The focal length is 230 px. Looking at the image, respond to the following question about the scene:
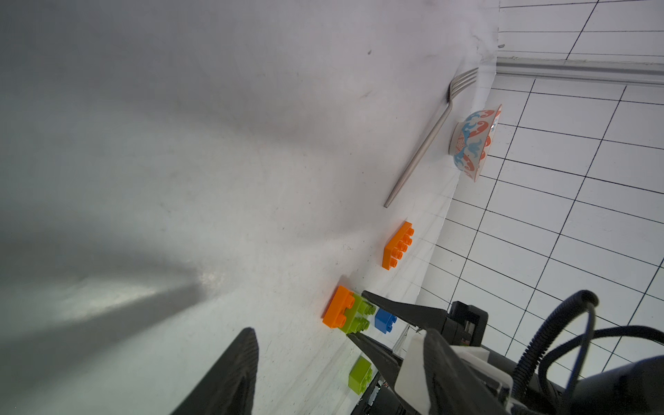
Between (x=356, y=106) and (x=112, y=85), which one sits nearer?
(x=112, y=85)

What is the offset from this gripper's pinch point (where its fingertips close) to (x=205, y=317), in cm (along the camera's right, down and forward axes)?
(-6.0, -0.6, 0.5)

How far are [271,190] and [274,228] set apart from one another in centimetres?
2.0

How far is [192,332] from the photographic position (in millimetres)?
97

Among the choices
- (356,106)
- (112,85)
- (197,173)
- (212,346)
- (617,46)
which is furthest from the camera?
(617,46)

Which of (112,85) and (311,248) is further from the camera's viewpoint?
(311,248)

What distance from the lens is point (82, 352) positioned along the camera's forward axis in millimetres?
69

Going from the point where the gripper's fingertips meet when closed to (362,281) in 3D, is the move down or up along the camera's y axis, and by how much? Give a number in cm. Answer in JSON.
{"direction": "down", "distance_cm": 2.4}

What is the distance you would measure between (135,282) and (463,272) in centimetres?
75.9

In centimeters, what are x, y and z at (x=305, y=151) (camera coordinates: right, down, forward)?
(-1.9, -2.7, 11.6)

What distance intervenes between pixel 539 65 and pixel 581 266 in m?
0.46

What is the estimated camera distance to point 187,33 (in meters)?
0.06

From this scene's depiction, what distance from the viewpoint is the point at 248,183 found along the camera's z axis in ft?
0.31

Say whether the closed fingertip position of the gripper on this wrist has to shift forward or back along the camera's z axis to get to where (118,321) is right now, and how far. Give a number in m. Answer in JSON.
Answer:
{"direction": "back", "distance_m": 0.022}

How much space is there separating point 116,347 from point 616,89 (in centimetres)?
86.1

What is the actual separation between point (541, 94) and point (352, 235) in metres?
0.69

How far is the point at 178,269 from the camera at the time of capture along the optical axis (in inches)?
3.30

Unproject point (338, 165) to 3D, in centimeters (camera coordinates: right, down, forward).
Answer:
(-0.3, -2.5, 14.5)

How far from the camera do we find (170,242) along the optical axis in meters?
0.08

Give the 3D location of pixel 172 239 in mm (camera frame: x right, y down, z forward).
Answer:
(-58, 10, 79)

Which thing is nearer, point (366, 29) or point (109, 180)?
point (109, 180)

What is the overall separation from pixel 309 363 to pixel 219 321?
132 mm

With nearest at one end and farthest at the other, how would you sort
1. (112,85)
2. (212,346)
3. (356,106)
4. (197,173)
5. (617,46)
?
(112,85), (197,173), (212,346), (356,106), (617,46)

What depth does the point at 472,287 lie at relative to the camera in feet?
2.22

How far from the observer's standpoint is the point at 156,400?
94 mm

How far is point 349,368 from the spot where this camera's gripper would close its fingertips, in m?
0.28

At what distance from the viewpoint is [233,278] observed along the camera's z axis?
0.10 m
